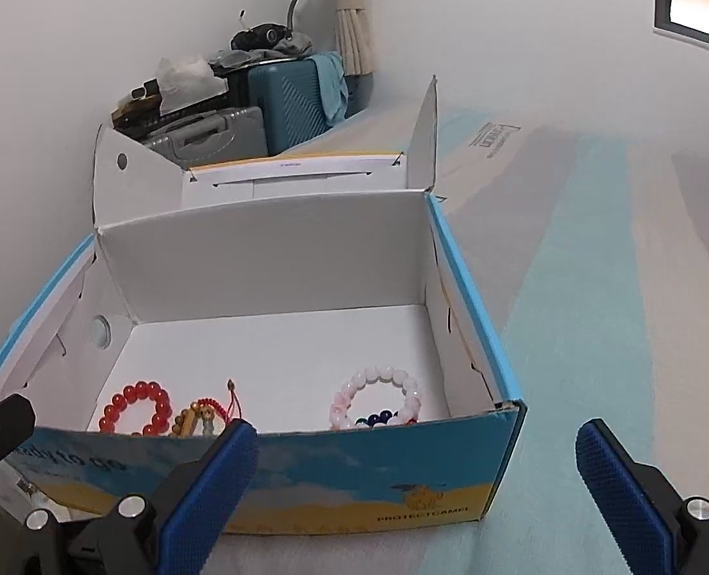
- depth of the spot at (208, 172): 22.1 inches.
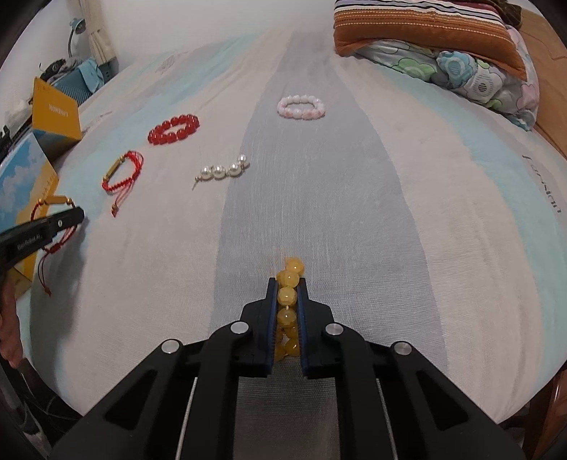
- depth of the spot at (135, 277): 5.3 inches.
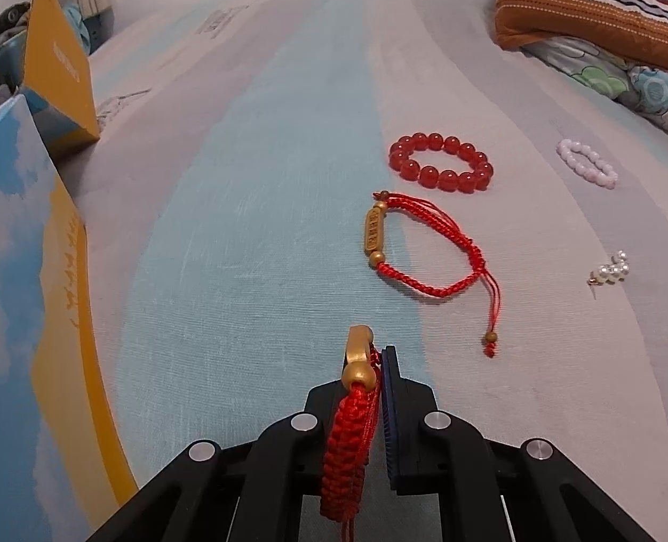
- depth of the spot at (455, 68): 16.4 inches.
